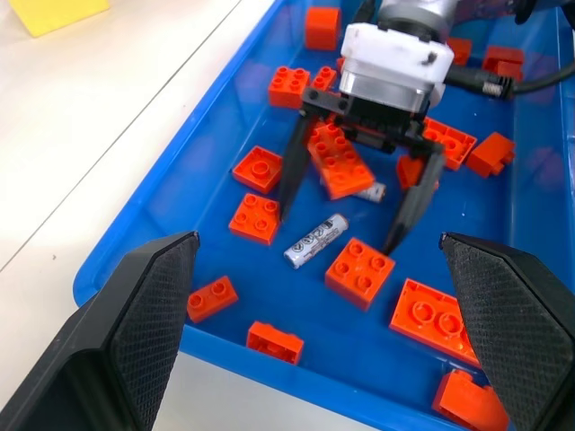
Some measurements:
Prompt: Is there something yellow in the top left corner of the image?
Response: Yes, there is.

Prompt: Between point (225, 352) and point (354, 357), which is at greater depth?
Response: The more distant is point (354, 357).

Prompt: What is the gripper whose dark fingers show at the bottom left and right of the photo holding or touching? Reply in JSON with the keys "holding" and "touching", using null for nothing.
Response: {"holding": null, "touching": null}

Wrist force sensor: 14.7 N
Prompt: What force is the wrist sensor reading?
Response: The wrist force sensor reads 14.7 N.

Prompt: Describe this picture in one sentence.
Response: A blue tray on a pale surface holds scattered orange-red toy bricks and a couple of silvery cylinders that look like batteries, with a second robot gripper reaching in from the top and this camera's own dark gripper fingers at the bottom corners.

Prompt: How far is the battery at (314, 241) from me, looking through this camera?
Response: Close to 22.3 centimetres.

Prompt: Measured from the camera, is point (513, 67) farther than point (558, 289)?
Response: Yes

